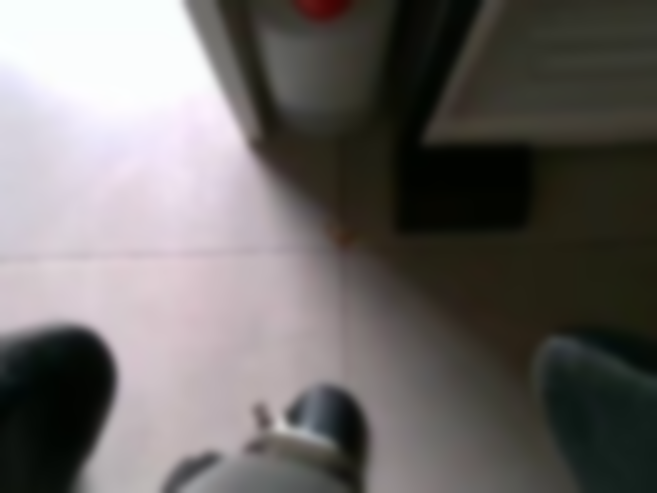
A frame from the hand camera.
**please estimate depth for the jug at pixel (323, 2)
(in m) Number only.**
0.423

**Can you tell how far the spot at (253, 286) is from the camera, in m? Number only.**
0.639

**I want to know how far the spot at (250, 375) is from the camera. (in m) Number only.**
0.629

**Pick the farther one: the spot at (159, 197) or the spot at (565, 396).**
spot at (159, 197)

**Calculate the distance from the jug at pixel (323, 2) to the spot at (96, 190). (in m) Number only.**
0.333

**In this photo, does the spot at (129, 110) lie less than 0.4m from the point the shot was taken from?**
no

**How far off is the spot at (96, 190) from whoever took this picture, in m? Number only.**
0.660

